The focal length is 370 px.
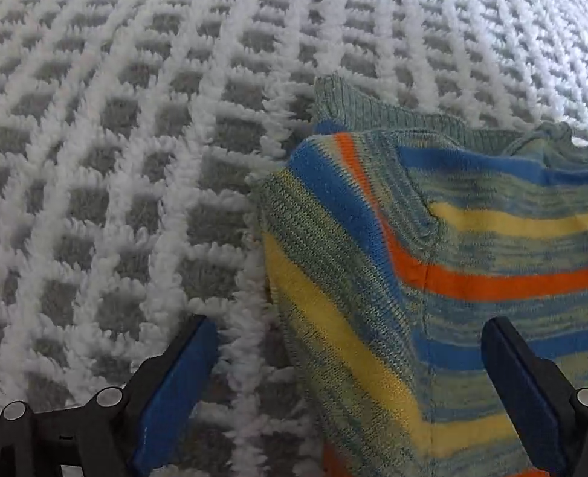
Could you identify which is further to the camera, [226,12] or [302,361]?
[226,12]

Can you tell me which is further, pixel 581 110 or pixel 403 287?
pixel 581 110

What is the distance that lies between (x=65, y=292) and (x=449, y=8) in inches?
11.07

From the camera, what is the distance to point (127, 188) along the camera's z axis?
129 mm

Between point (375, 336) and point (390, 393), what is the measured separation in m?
0.016

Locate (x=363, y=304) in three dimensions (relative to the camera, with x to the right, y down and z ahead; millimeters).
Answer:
(19, 18, 99)

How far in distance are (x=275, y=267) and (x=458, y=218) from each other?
0.224 ft

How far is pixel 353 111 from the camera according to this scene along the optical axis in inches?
5.78

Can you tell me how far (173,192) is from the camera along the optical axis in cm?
13.2

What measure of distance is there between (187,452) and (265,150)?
0.113 meters

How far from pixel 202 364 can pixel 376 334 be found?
0.051m

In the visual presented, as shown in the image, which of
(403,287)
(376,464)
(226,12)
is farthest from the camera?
(226,12)

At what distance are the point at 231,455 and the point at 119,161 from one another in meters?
0.112

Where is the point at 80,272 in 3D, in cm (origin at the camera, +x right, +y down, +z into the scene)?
(-7.5, 1.3, 11.5)

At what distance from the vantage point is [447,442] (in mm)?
94

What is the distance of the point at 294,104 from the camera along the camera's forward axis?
15.6 centimetres

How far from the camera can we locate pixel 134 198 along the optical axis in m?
0.128

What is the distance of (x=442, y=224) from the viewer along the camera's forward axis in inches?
4.89

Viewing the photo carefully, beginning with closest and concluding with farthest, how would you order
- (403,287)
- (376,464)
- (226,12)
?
1. (376,464)
2. (403,287)
3. (226,12)

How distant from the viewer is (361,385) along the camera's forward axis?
9.2 centimetres

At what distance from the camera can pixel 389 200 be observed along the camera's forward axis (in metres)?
0.124

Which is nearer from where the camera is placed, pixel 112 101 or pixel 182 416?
pixel 182 416

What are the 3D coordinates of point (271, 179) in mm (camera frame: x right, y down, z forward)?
(-8, -19, 120)
